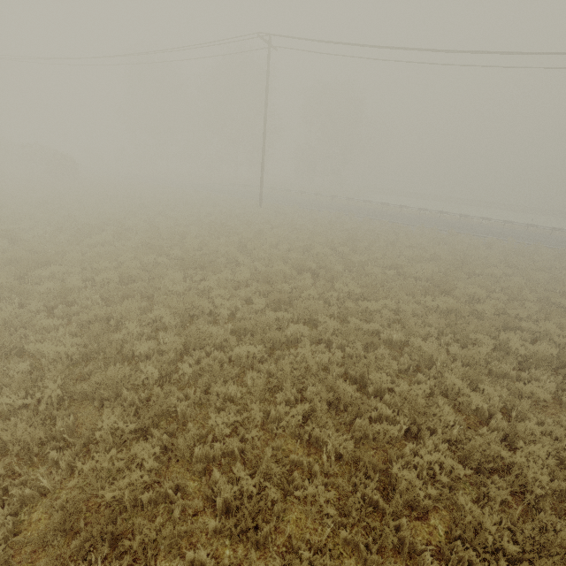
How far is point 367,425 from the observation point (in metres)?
4.88

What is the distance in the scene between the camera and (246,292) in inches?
368

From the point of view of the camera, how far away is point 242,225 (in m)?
17.4

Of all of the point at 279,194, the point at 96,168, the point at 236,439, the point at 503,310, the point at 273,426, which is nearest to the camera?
the point at 236,439

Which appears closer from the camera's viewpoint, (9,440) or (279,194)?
(9,440)

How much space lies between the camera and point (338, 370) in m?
6.38

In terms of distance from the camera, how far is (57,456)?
415 cm

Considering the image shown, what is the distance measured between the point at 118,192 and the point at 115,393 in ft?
78.4

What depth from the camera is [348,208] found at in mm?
29969

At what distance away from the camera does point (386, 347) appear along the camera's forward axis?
7914mm

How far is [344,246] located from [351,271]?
3144 mm

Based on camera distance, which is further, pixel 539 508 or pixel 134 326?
pixel 134 326

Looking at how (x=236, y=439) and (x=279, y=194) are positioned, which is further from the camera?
(x=279, y=194)

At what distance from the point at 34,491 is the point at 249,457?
9.52 ft

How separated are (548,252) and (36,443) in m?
26.3

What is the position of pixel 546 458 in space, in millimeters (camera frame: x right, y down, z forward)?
(4732, 3157, 5090)

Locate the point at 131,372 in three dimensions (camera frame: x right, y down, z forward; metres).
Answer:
(-3.01, 1.78, 5.62)

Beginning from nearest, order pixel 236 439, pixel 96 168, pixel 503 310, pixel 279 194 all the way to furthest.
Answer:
1. pixel 236 439
2. pixel 503 310
3. pixel 279 194
4. pixel 96 168
